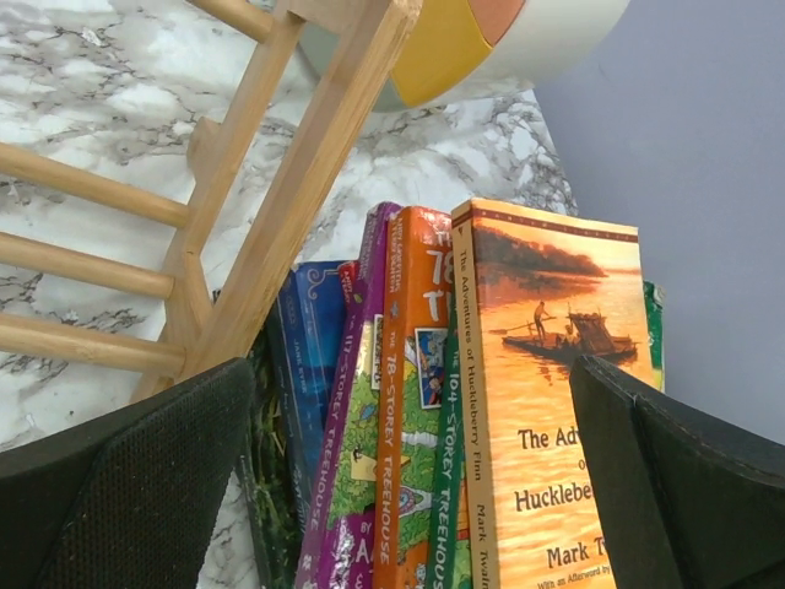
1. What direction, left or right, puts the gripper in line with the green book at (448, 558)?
Right, I think.
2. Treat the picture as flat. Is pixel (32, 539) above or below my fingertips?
Pixel (32, 539) appears below the fingertips in the picture.
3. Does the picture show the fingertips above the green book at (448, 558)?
Yes.
